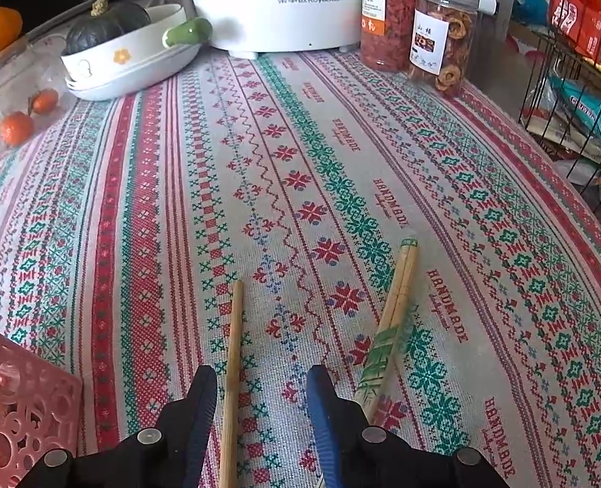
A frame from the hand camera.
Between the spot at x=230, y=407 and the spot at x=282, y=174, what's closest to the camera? spot at x=230, y=407
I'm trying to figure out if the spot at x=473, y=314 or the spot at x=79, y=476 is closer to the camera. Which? spot at x=79, y=476
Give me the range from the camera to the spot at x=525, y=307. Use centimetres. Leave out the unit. 14.3
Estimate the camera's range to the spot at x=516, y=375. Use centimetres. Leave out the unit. 12.1
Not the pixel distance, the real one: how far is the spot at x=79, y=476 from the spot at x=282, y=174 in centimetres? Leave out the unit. 18.8
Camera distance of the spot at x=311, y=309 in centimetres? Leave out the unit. 14.6
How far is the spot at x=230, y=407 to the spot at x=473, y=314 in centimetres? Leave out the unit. 12.4
